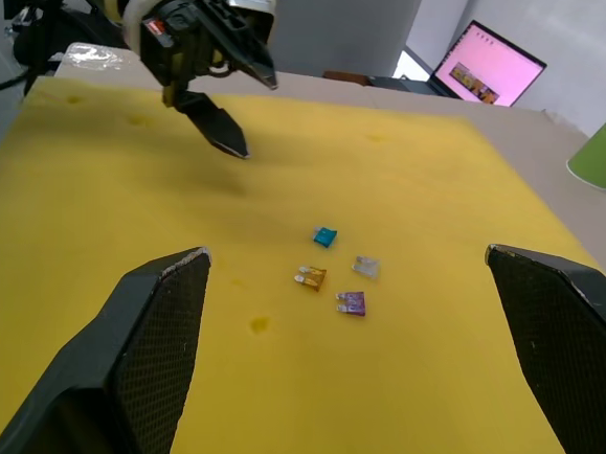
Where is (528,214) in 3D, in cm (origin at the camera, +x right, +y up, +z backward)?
(23.0, 1.2, -41.3)

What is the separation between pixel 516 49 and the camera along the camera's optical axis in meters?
1.10

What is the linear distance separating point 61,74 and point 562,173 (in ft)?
2.05

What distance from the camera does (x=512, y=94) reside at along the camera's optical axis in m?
1.09

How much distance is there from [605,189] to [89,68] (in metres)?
0.66

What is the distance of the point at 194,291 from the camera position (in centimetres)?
9.2

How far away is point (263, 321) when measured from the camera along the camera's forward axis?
9.79 inches

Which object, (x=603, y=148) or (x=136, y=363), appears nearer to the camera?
(x=136, y=363)

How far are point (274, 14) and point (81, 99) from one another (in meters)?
0.20

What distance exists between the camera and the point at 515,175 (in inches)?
18.66

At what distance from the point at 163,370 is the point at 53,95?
390 mm

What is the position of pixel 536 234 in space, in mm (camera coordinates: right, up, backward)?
(225, -8, -389)

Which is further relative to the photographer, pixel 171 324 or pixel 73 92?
pixel 73 92

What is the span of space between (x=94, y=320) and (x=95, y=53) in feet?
1.68

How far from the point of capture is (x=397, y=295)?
287 mm

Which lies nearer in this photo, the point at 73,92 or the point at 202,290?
the point at 202,290

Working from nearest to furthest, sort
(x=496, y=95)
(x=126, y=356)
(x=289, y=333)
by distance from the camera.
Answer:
1. (x=126, y=356)
2. (x=289, y=333)
3. (x=496, y=95)

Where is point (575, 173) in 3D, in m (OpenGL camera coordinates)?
(0.384, 0.076, -0.566)

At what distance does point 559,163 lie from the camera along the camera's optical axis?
57.3 cm

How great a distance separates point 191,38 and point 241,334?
198 mm

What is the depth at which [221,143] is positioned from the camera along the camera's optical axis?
1.043 feet

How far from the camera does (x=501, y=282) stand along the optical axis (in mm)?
97

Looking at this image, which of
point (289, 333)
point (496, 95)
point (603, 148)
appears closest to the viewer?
point (289, 333)
